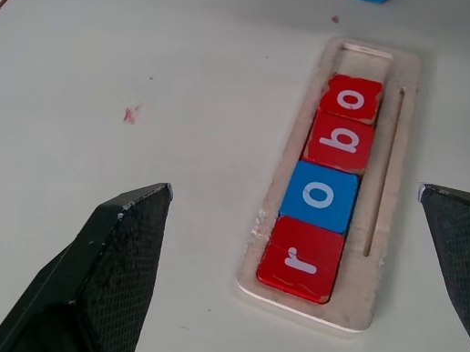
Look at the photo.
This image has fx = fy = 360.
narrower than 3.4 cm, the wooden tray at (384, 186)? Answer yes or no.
no

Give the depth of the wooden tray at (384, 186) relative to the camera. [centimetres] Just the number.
17.7

